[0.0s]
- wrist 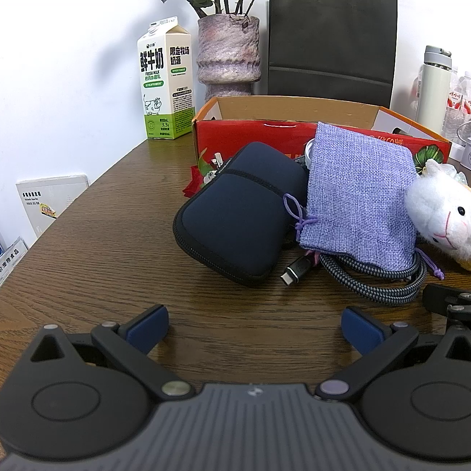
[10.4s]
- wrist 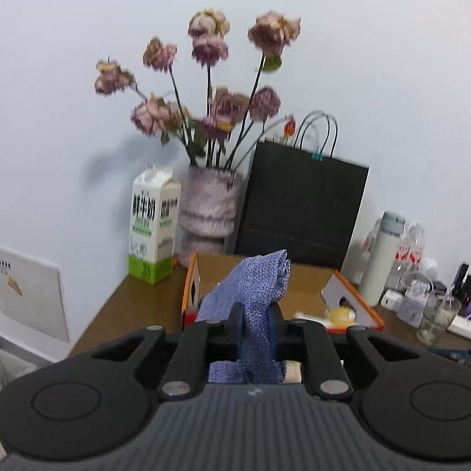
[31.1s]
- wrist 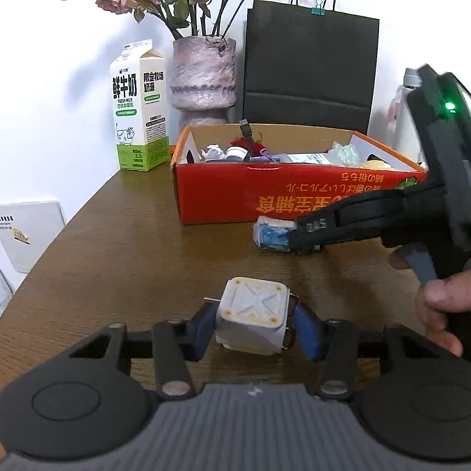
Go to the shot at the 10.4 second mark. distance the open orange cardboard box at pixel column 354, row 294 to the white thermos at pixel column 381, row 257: 142 millimeters
